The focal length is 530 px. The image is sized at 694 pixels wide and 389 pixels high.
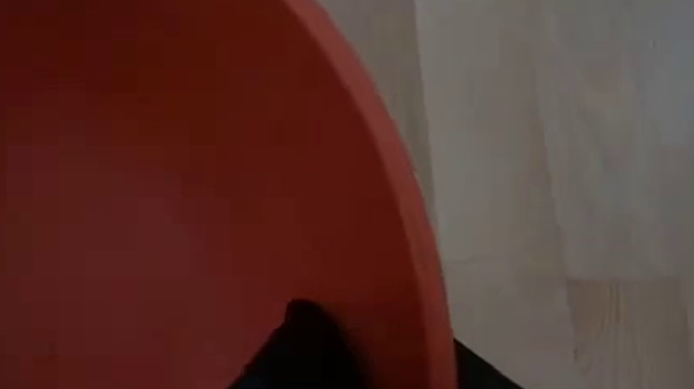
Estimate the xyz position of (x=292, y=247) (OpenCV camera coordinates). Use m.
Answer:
(-0.011, 0.010, 0.102)

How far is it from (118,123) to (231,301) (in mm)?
47

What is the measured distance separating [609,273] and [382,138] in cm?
12.8

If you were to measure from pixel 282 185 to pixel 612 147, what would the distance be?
0.13 meters

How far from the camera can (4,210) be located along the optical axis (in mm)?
116

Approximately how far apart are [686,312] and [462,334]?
0.08m

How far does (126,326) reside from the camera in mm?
118

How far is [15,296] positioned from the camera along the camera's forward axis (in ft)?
0.38

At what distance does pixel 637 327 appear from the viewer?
0.17 m

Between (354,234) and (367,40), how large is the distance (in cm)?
10.4

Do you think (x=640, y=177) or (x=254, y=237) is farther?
(x=640, y=177)

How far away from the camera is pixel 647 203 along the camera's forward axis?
182 mm

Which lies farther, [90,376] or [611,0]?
[611,0]

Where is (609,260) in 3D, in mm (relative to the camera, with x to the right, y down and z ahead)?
(82, 21, 173)

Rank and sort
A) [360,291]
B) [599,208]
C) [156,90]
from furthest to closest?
[599,208] → [156,90] → [360,291]

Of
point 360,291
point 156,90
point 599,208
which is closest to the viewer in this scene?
point 360,291

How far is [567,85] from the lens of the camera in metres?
0.19

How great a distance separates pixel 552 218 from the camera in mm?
171

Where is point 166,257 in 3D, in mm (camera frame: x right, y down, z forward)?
(-42, 14, 118)

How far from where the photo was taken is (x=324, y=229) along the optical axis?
9.1 cm

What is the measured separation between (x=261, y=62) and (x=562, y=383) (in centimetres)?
13.0

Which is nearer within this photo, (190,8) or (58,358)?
(190,8)

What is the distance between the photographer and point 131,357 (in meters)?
0.12
